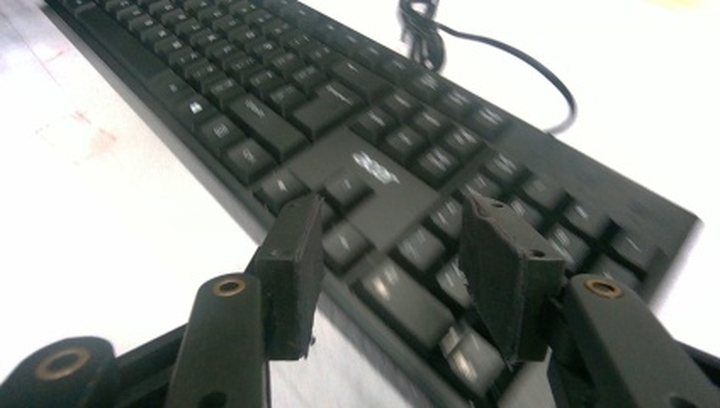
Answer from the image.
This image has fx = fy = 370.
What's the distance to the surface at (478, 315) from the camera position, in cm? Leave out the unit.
12.5
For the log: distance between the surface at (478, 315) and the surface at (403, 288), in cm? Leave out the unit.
2.7
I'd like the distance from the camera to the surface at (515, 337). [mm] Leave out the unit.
75
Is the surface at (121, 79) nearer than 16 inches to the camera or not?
yep
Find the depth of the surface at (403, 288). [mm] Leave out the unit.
130
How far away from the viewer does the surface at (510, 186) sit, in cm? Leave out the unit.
15.6
